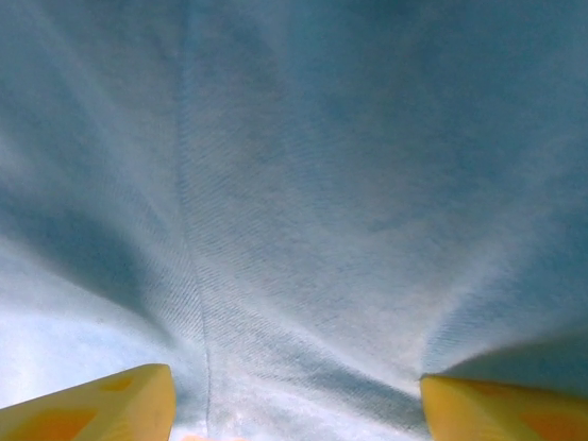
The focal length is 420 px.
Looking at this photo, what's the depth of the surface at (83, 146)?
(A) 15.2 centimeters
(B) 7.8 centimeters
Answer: B
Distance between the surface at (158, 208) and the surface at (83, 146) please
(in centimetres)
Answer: 1.8 centimeters
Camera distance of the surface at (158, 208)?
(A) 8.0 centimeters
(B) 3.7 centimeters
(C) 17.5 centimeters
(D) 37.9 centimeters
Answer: A
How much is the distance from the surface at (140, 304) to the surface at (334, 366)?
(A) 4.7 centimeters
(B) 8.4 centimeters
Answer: A
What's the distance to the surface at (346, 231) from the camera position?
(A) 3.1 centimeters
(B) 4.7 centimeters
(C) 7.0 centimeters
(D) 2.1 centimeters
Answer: C
